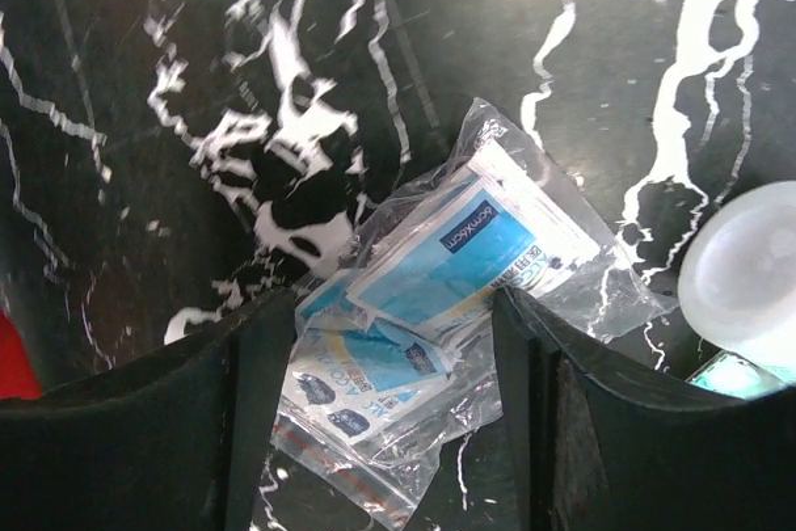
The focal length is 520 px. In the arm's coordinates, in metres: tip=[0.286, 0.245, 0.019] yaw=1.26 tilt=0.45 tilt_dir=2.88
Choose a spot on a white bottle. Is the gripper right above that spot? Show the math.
White bottle: at (758, 279)
Going straight down, the gripper lands at: (392, 296)
Gap right in the image ≈ 0.091 m
Gap up in the image ≈ 0.017 m
Image right, in the arm's axes = (cos(yaw), sin(yaw)) = (cos(1.26), sin(1.26)) = (0.306, 0.952)
Image up, in the arm's axes = (-sin(yaw), cos(yaw)) = (-0.952, 0.306)
Move = gap right * image right + gap up * image up = 0.091 * (0.306, 0.952) + 0.017 * (-0.952, 0.306) = (0.012, 0.092) m
New position = tip + move = (0.286, 0.245) + (0.012, 0.092) = (0.298, 0.337) m
Length of the move = sqrt(0.012^2 + 0.092^2) = 0.093 m
Lined up (within 0.02 m)? 0.093 >= 0.02, so no
